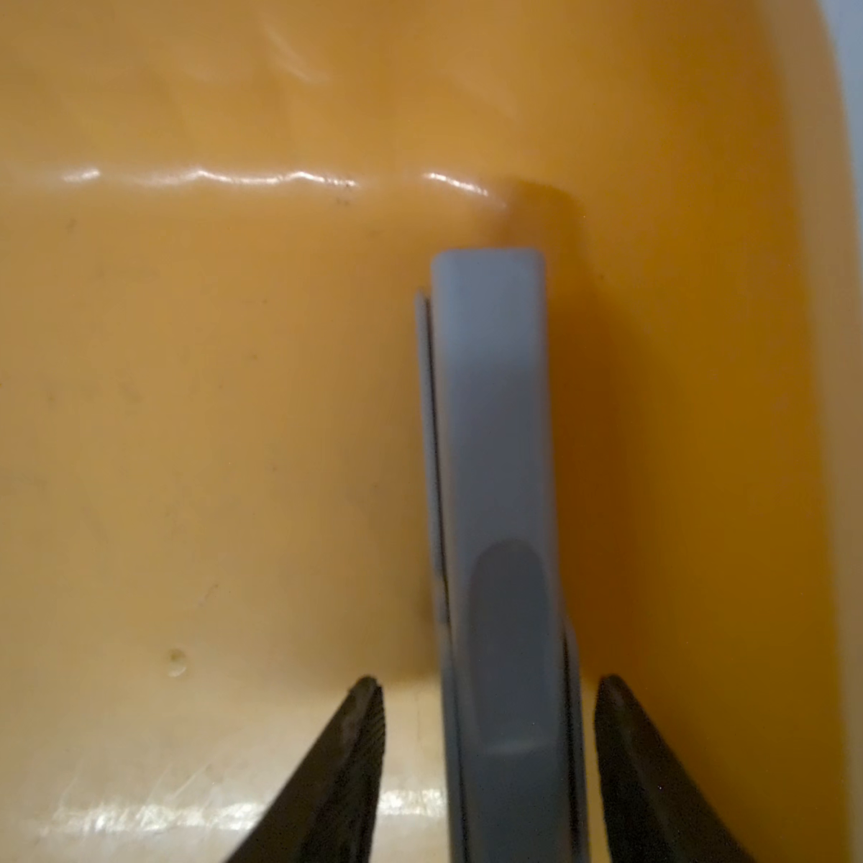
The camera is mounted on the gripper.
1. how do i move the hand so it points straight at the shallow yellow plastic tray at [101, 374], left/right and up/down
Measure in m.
Left by 0.088m and up by 0.049m
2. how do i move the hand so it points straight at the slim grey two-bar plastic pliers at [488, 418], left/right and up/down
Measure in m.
Left by 0.001m and up by 0.052m
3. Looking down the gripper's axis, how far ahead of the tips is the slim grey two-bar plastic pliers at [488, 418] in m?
0.013m
